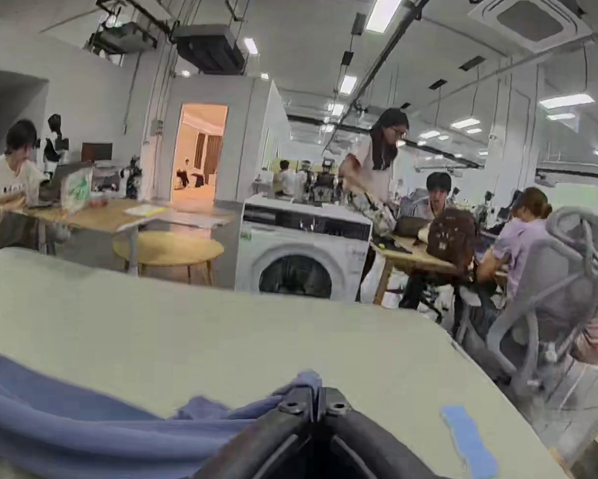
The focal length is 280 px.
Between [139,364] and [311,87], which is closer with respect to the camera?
[139,364]

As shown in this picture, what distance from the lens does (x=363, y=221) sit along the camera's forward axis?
4.027ft

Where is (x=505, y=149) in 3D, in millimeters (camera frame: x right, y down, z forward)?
(4431, -2093, 4796)

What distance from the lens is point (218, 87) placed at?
5443 mm

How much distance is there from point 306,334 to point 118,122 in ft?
20.322

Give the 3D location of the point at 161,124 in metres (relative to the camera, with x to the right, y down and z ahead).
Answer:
(-3.051, -2.601, 5.425)

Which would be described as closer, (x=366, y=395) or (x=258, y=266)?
(x=366, y=395)

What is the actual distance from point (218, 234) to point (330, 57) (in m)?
5.307

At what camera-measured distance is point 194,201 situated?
18.795ft

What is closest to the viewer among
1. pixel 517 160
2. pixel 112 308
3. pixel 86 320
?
pixel 86 320

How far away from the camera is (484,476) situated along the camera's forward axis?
28.7 cm

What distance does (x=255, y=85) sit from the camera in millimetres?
5467

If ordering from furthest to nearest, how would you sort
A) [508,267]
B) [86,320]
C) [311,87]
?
[311,87] > [508,267] > [86,320]

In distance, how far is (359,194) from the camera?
1512 mm

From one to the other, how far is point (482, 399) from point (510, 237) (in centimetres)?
80.6

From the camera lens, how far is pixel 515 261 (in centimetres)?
98.0

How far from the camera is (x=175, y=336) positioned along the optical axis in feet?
2.032

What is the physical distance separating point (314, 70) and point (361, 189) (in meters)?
6.296

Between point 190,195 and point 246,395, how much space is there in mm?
5933

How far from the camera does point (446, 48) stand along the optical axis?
16.696ft

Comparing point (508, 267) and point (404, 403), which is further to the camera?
point (508, 267)

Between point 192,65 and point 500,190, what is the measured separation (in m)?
7.276

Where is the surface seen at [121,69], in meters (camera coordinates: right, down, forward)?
(-3.704, -3.643, 4.417)
